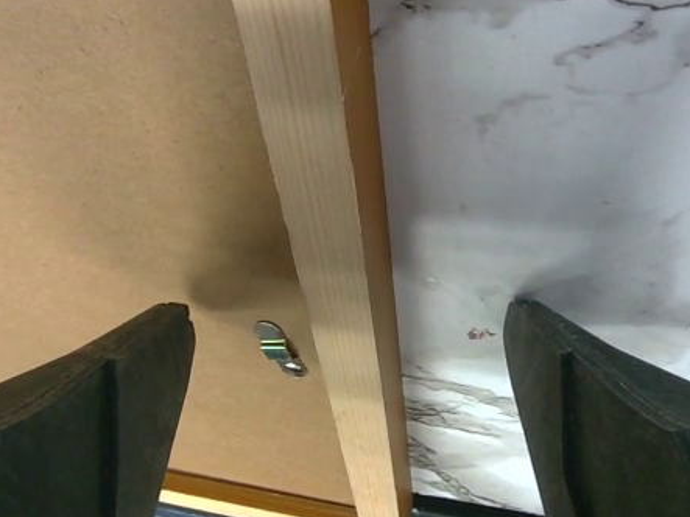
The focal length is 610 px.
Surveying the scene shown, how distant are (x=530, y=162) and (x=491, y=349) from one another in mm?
63

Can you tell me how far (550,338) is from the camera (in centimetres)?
11.7

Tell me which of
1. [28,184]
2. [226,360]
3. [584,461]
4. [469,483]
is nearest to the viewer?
[584,461]

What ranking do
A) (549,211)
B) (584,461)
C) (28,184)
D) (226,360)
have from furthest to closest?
(226,360), (28,184), (549,211), (584,461)

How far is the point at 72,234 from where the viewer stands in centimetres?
16.7

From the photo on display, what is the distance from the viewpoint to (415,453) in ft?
0.709

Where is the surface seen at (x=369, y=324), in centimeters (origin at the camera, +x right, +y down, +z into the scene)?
(0.6, 1.5, 14.0)

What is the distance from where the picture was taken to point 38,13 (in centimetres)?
11.8

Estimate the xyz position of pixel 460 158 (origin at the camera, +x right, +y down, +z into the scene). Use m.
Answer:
(0.023, -0.020, 0.120)

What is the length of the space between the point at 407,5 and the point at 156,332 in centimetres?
8.1

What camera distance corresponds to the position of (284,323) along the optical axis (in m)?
0.171

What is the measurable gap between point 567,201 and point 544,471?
55 mm

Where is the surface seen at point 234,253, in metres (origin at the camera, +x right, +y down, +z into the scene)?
(-0.027, -0.001, 0.153)

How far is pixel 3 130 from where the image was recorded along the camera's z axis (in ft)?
0.471

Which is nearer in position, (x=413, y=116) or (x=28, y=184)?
(x=413, y=116)

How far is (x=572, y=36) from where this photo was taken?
0.319 feet

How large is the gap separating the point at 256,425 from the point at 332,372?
72 mm

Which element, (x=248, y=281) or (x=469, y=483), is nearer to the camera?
(x=248, y=281)

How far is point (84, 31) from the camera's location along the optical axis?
0.388 feet

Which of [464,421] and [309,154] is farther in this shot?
[464,421]

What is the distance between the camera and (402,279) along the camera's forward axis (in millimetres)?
151

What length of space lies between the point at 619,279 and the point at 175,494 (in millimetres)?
208

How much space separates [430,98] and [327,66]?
0.026 m
